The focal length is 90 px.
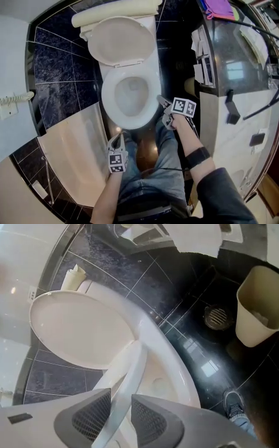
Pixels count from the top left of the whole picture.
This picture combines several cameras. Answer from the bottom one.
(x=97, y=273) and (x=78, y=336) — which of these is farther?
(x=97, y=273)

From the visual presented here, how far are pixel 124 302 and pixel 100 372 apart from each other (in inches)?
26.24

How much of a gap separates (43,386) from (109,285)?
0.732 m

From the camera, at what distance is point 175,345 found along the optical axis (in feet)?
2.286

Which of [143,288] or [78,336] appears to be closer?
[78,336]

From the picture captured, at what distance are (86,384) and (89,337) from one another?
469 mm

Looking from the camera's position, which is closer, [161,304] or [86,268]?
[86,268]

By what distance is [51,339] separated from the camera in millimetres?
293

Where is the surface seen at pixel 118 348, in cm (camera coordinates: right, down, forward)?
(-9.8, 5.9, 41.0)

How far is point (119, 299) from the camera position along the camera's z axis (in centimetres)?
39.8

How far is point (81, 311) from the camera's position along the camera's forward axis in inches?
11.25

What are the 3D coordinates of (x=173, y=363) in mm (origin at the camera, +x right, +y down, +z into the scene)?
(109, 83, 278)

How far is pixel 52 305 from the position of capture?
0.783 feet

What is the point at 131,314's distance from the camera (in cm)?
41.3

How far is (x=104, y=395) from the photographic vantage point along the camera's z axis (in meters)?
0.082

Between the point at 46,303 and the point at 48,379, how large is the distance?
1.630 feet

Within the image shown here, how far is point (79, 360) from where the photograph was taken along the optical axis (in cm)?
38.9

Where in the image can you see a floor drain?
[217, 316]

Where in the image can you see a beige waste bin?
(264, 305)
